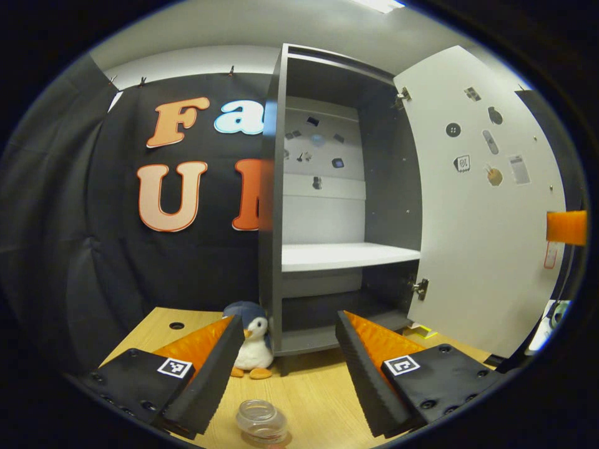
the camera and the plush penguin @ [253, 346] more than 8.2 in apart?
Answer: yes
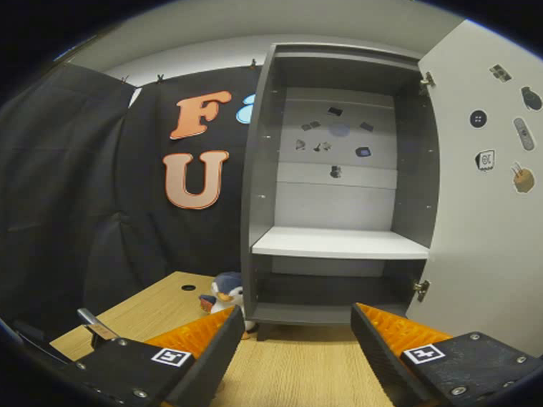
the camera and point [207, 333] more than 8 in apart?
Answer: no
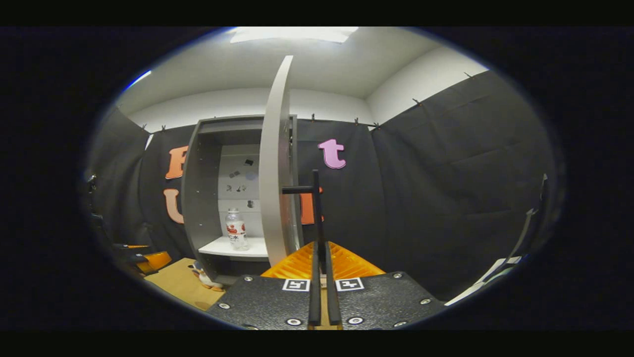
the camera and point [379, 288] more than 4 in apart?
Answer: no
